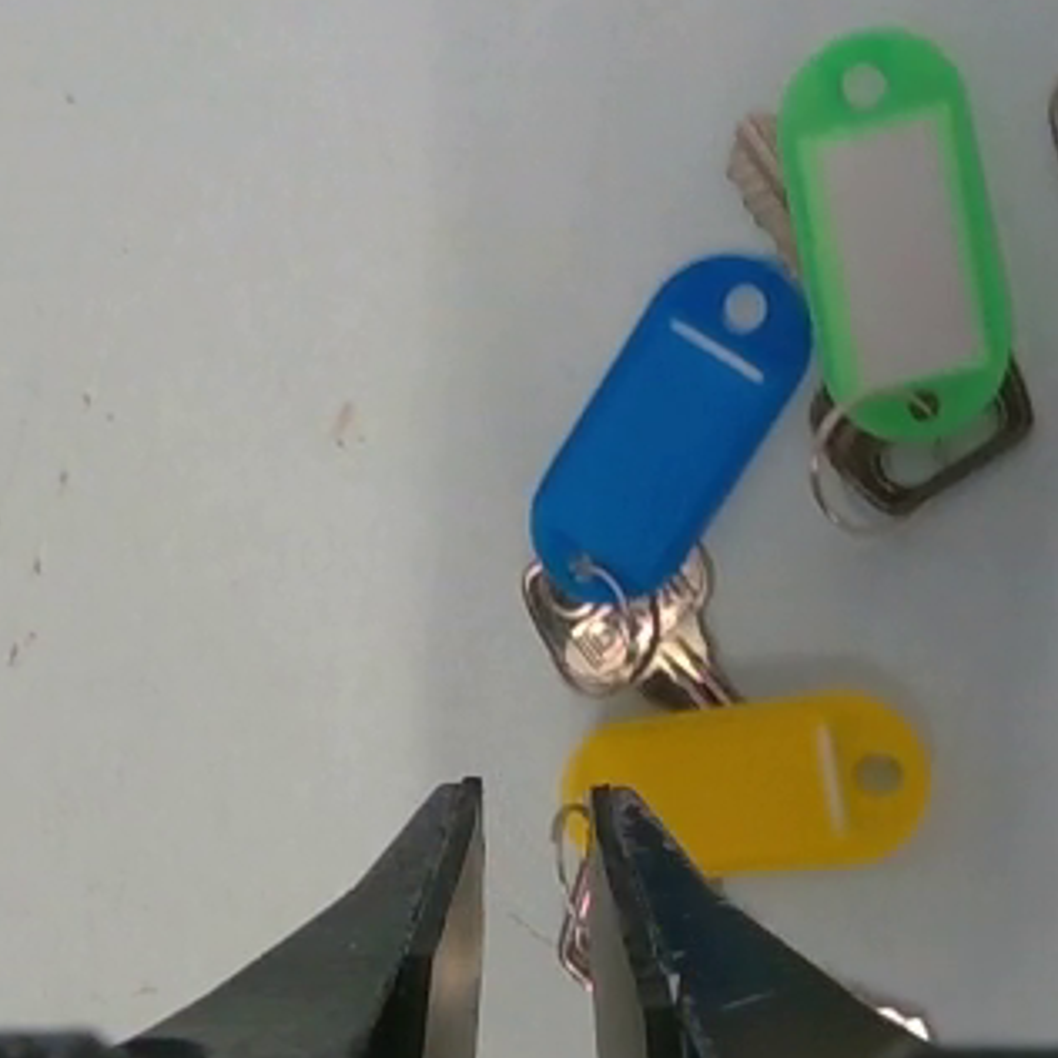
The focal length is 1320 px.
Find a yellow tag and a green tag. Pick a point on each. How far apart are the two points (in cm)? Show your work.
Yellow tag: at (808, 781), depth ≈ 16.9 cm
Green tag: at (888, 195), depth ≈ 15.7 cm
Difference across the image ≈ 7.2 cm
Depth difference = 16.9 − 15.7 = 1.2 cm
Distance = √(difference across the image² + depth difference²) = √(7.2² + 1.2²) = 7.3 cm
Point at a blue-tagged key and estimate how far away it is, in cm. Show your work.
Position in the image: (711, 363)
Edge pixels: (565, 594), (773, 266)
Apparent size = √((773 − 565)² + (594 − 266)²) = 388 px
Real size ≈ 5.0 cm
Distance from the camera = focal length × real size / apparent size = 1320 × 5.0 / 388 = 17.0 cm
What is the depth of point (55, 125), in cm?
20.8
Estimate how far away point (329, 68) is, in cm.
18.9
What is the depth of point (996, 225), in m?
0.156
